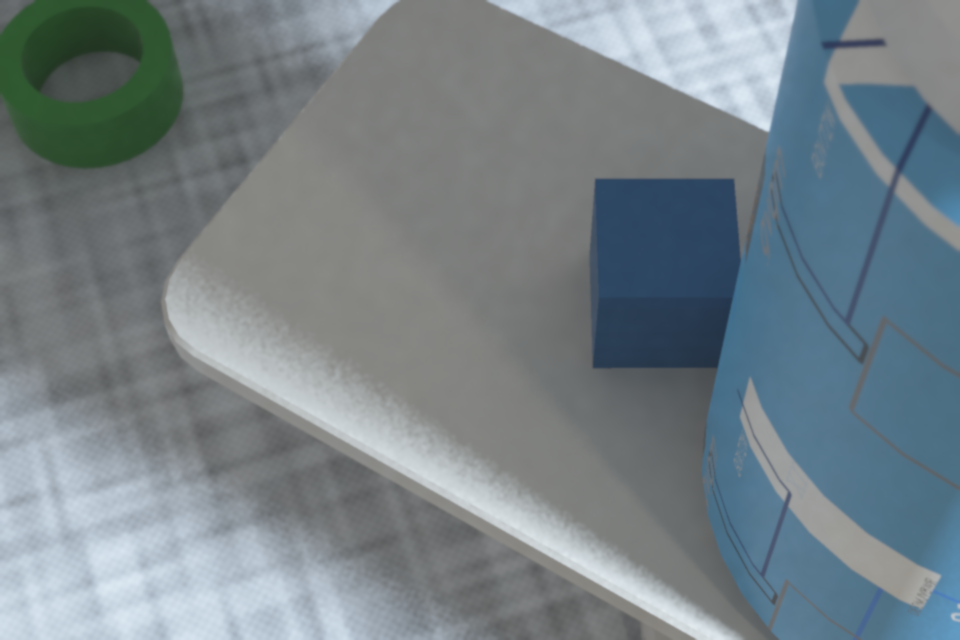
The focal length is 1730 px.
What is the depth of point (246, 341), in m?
0.321
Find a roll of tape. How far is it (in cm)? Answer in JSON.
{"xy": [103, 119], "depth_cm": 44.2}
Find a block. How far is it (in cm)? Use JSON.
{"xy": [662, 271], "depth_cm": 29.7}
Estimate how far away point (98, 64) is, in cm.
47.5
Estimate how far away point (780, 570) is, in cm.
26.6
